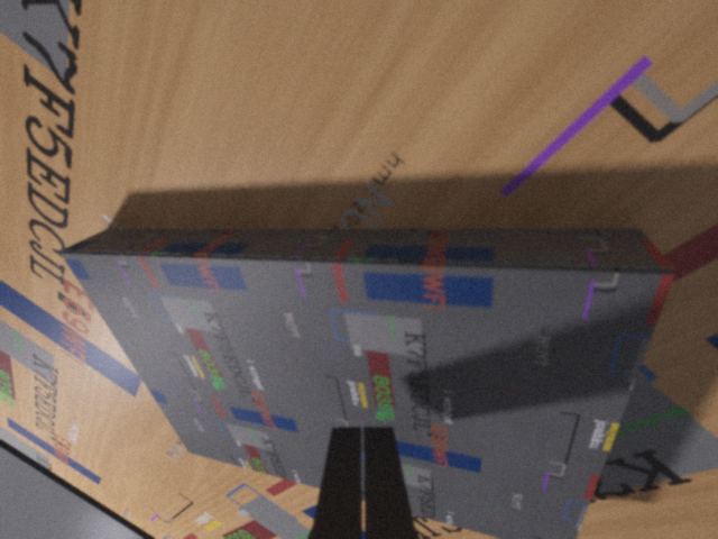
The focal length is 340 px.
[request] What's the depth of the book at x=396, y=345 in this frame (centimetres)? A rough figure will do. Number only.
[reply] 10
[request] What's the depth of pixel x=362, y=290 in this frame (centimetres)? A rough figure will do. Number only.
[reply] 9
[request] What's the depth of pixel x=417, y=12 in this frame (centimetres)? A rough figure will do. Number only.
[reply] 7
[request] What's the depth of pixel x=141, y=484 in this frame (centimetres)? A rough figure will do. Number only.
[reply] 31
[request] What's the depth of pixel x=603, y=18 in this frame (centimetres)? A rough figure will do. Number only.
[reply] 6
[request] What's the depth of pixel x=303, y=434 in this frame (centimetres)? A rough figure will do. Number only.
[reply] 14
